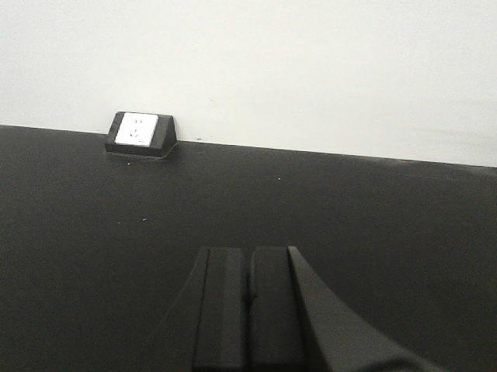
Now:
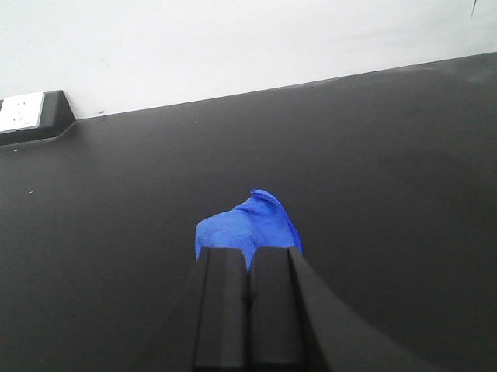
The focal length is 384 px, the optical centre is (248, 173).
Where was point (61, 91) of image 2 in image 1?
[171, 117]
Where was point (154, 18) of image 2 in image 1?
[264, 79]
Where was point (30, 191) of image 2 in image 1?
[143, 216]
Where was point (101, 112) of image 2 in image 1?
[199, 139]
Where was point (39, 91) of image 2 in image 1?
[154, 114]
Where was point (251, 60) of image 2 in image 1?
[337, 127]
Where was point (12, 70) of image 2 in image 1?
[136, 92]
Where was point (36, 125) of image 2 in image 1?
[148, 144]
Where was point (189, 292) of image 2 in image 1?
on the gripper
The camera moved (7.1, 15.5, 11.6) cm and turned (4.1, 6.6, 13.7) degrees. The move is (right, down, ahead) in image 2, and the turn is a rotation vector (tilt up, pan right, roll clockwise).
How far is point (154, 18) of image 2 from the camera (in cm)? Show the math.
Match in image 1: (264, 79)
Lens distortion: small
Without the rotation = (264, 79) rotated by (-4.1, -6.6, -13.7) degrees = (201, 111)
Parallax in y = 111 - 18 = 93 px
Pixels from centre = 111 - 173 = -62 px
Depth = (focal length * move down - pixels from centre * move ahead) / parallax = (384 * 15.5 - (-62) * 11.6) / 93 = (5952 - (-719.2)) / 93 = 6671.2 / 93 = 71.7 cm
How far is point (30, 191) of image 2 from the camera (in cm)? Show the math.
Match in image 1: (143, 216)
Lens distortion: small
Without the rotation = (143, 216) rotated by (-4.1, -6.6, -13.7) degrees = (110, 276)
Parallax in y = 276 - 191 = 85 px
Pixels from centre = 276 - 173 = 103 px
Depth = (focal length * move down - pixels from centre * move ahead) / parallax = (384 * 15.5 - 103 * 11.6) / 85 = (5952 - 1194.8) / 85 = 4757.2 / 85 = 56.0 cm
